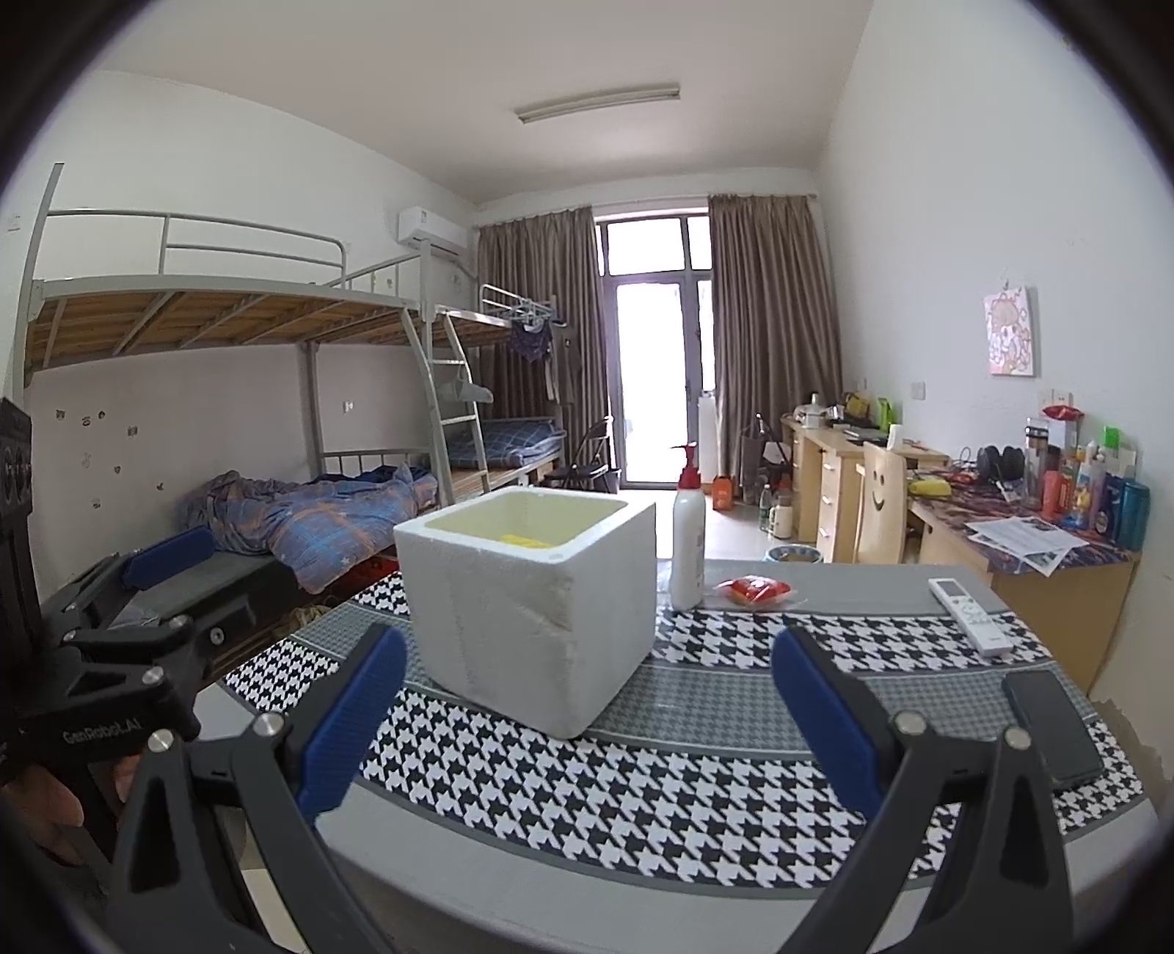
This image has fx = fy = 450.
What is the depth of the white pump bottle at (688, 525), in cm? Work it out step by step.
Real size ≈ 20.2 cm
Endpoints: (684, 610), (693, 443)
Apparent size = √((693 − 684)² + (610 − 443)²) = 167 px
Depth = focal length × real size ÷ apparent size = 450 × 20.2 ÷ 167 = 54.4 cm
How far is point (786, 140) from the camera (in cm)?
257.1
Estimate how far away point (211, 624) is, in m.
0.093
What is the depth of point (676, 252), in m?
3.725
